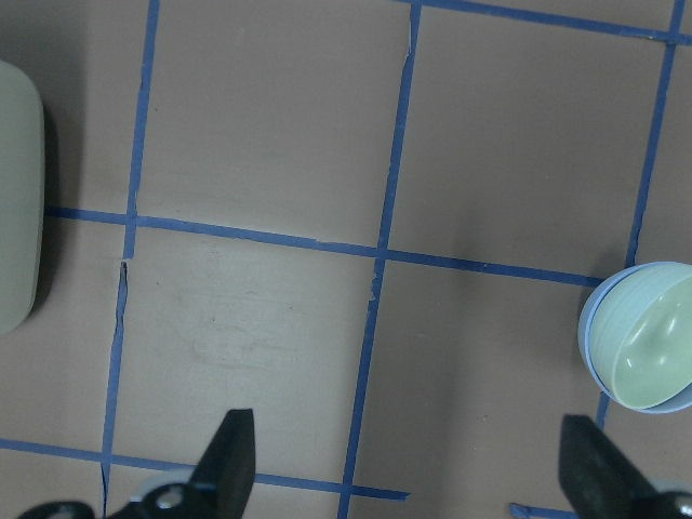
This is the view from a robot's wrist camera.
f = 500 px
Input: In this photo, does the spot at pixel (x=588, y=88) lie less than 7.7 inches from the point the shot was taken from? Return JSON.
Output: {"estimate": false}
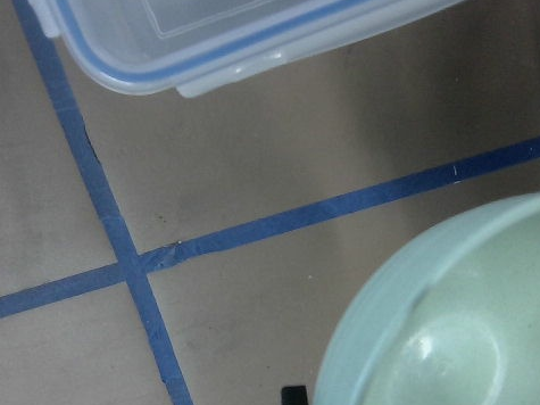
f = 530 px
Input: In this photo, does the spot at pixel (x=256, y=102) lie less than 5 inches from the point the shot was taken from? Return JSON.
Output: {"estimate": false}
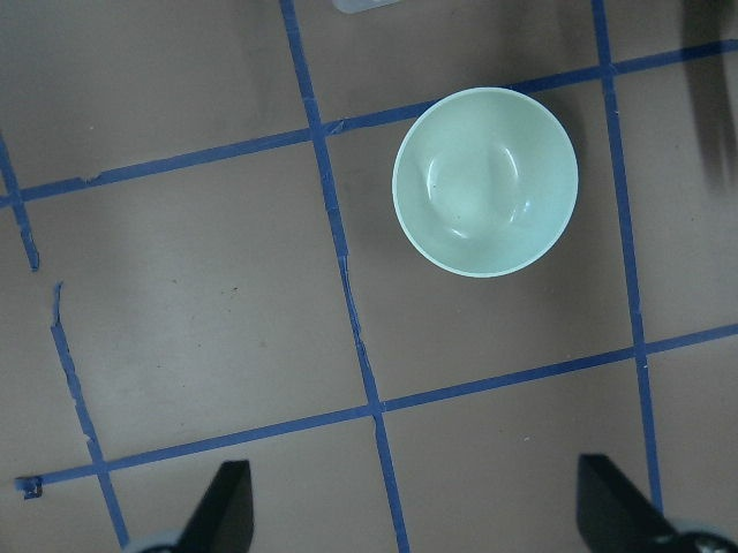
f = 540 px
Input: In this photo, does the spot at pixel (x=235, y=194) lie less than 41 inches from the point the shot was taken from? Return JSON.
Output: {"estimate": true}
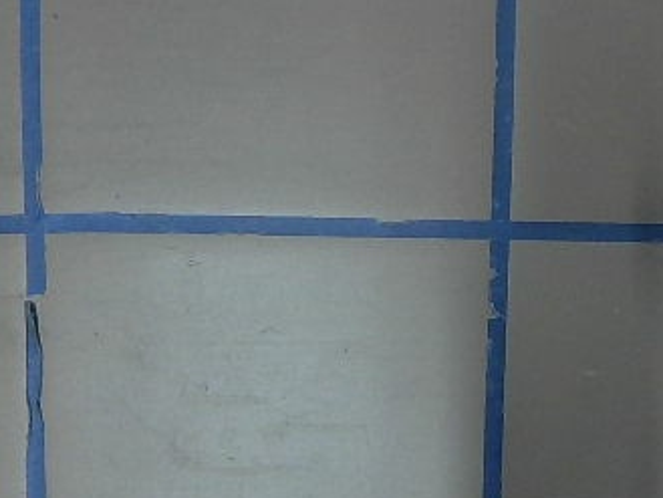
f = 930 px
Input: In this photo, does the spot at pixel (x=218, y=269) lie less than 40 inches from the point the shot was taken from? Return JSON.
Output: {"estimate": true}
